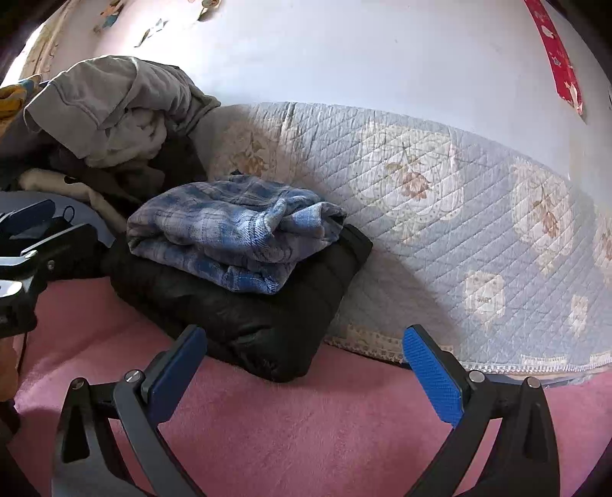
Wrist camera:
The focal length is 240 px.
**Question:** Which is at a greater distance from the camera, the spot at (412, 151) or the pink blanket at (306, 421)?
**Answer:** the spot at (412, 151)

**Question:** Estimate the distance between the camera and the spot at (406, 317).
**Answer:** around 328mm

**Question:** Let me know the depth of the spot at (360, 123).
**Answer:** around 381mm

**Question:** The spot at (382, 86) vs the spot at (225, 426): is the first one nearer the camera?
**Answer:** no

